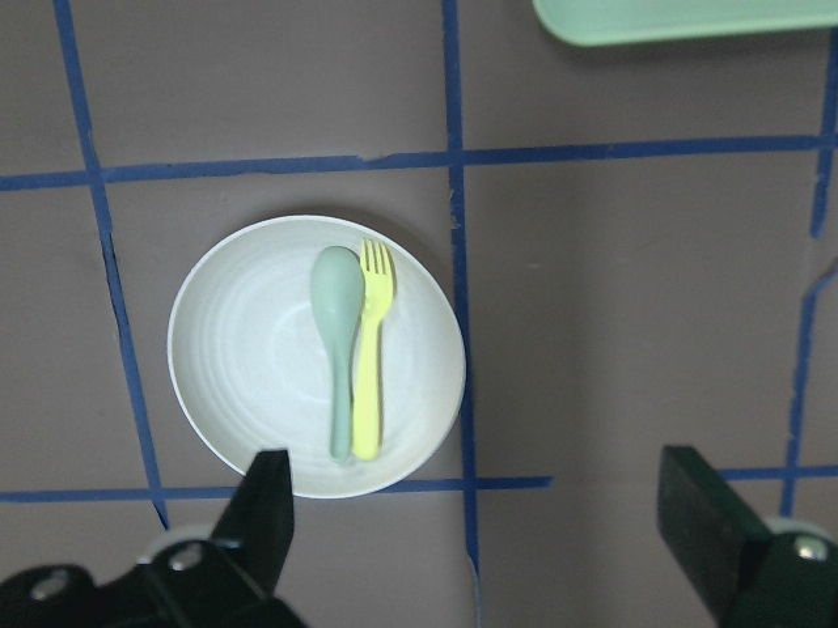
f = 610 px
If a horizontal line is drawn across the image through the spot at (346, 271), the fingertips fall below it.
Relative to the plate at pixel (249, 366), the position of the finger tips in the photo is lower.
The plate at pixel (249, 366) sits 12.4 inches from the gripper's fingertips.
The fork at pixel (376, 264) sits 10.4 inches from the gripper's fingertips.
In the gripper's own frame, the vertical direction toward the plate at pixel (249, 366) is down.
